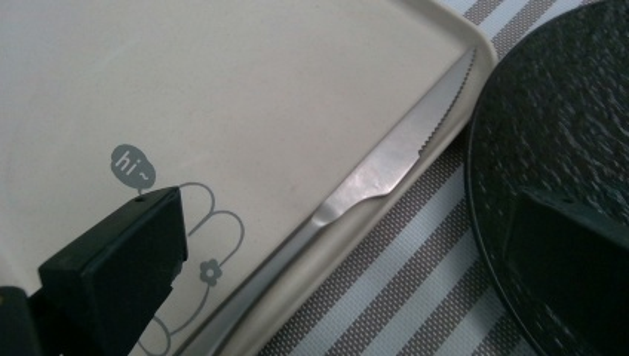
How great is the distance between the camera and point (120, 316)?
0.208 ft

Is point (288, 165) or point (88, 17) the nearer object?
point (288, 165)

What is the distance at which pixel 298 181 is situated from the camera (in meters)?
0.17

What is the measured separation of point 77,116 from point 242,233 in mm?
122

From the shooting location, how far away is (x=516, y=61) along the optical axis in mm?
155

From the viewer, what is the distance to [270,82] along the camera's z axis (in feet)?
0.60

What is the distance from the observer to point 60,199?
0.17m

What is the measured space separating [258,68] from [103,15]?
0.11m

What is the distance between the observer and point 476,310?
0.477 feet

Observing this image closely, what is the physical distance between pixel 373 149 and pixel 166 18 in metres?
0.15

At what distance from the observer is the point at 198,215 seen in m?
0.16

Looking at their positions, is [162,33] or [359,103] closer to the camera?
[359,103]

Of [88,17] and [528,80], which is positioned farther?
[88,17]

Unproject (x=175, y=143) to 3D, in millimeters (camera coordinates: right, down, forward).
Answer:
(-76, -19, 176)

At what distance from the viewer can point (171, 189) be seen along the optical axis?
87mm

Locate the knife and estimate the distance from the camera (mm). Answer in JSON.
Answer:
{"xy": [386, 171], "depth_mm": 160}

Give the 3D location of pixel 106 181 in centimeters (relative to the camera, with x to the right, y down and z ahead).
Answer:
(-11.1, 0.2, 17.2)

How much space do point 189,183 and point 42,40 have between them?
0.14 meters
